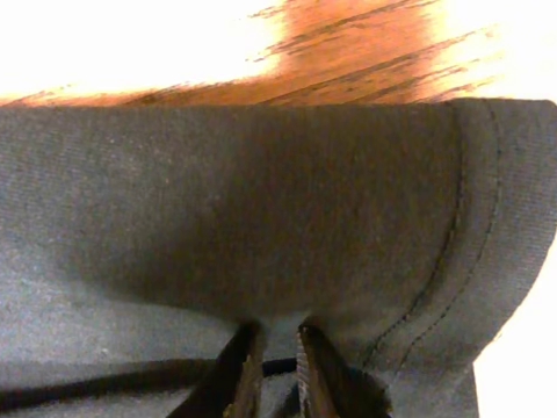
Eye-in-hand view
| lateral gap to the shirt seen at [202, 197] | 1.6 cm to the left. |
